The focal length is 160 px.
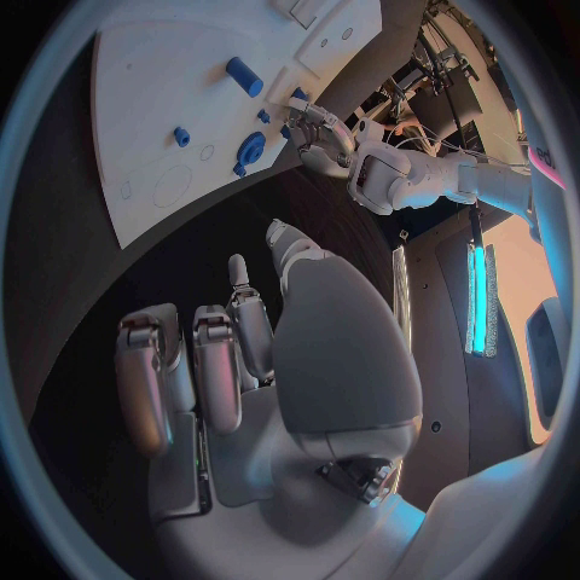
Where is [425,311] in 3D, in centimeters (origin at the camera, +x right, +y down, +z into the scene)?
(155.8, 18.5, 141.0)

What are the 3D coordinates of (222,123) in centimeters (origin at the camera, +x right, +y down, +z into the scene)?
(-8.3, -17.7, 16.4)

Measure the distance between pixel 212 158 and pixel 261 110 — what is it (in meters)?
0.099

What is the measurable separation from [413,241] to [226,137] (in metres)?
3.153

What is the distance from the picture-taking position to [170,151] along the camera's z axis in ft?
0.432

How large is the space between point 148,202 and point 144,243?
4.23 inches

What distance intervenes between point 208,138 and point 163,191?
8.3 cm

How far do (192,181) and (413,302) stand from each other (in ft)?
7.320

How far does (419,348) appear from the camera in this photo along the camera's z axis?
4.066 feet

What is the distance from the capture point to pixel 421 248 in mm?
2005

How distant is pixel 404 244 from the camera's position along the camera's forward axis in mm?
2419

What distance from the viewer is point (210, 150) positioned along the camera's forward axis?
18.9cm

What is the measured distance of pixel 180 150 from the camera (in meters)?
0.143

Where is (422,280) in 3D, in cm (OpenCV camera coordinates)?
(177.5, -9.8, 167.8)

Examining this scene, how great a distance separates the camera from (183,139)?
0.110 m

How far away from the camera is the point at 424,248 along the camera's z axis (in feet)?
6.348

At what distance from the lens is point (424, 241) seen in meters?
2.013
